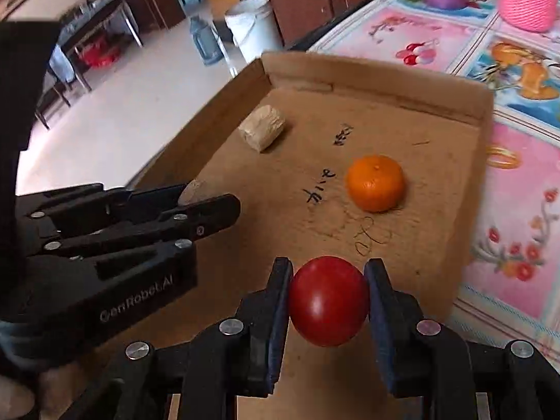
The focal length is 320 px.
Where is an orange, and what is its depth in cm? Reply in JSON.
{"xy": [376, 185], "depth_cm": 17.1}
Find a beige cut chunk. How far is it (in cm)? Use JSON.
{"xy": [262, 125], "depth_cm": 22.8}
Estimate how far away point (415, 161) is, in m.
0.20
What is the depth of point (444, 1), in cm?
33.6
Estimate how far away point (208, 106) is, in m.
0.24
